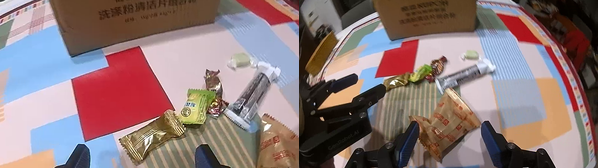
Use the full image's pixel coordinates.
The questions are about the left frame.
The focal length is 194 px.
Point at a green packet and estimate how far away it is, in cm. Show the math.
Pixel: (197, 106)
Opposite edges: (185, 102), (207, 111)
Span in the image = sqrt((207 - 185)^2 + (111 - 102)^2) = 24 px
Physical span: about 2.3 cm
Depth = focal length * physical span / span in the image = 194 * 2.3 / 24 = 18.6 cm
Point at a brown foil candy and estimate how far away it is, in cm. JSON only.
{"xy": [214, 82], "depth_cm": 18.9}
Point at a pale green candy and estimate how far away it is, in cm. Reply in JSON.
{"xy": [240, 60], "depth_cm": 22.0}
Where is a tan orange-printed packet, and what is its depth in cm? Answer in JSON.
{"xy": [278, 154], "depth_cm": 12.6}
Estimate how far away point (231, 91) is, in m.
0.204
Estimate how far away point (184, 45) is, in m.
0.249
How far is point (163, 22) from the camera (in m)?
0.249
